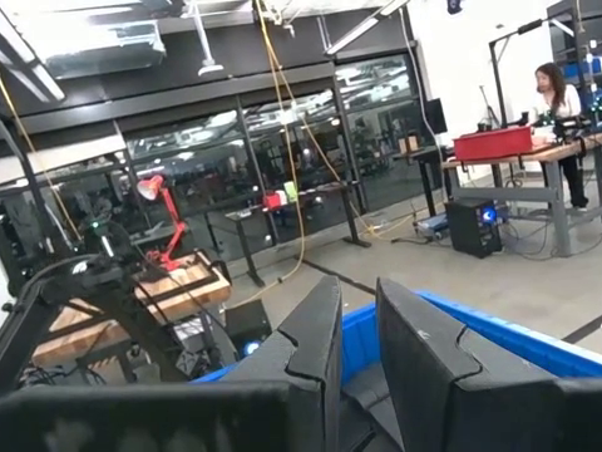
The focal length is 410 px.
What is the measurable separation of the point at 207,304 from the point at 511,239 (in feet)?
10.38

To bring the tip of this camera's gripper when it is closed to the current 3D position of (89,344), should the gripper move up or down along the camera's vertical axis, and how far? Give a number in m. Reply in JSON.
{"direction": "down", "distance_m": 0.466}

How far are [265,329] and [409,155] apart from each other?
2.99 metres

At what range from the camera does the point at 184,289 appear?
1966mm

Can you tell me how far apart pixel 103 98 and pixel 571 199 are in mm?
5133

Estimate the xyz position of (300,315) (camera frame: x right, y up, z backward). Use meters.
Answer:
(0.000, -0.017, -0.078)

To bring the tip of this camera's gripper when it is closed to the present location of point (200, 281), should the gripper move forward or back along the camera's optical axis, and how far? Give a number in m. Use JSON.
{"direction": "forward", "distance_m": 1.912}

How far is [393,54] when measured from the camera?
5.66 meters

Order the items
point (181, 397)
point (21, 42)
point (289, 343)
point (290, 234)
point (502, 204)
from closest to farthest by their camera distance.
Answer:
point (181, 397) < point (289, 343) < point (21, 42) < point (502, 204) < point (290, 234)

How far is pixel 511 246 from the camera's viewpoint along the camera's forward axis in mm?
3722

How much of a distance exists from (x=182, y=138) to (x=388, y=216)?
9.613 feet

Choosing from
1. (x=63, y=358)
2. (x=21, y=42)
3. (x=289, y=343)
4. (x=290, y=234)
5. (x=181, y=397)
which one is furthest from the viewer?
(x=290, y=234)

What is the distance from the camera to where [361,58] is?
5.58m

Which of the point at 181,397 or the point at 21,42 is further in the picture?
the point at 21,42

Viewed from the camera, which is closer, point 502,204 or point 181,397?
point 181,397

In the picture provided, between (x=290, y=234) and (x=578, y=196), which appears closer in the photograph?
(x=578, y=196)

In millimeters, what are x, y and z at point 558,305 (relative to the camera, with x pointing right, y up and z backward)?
(1719, -532, -2597)

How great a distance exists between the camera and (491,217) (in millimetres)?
3626

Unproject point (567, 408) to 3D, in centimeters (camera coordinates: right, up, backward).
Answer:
(2.5, -1.7, -3.6)

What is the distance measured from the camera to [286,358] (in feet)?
0.21

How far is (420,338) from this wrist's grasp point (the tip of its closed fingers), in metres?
0.04

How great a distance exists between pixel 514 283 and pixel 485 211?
31.55 inches

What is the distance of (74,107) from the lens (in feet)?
16.01

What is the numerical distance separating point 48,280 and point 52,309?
39 millimetres

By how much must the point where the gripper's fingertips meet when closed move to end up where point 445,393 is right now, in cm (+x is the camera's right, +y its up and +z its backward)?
(0.5, -0.8, 4.6)

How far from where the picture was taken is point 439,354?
65 millimetres

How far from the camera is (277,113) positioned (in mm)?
5397
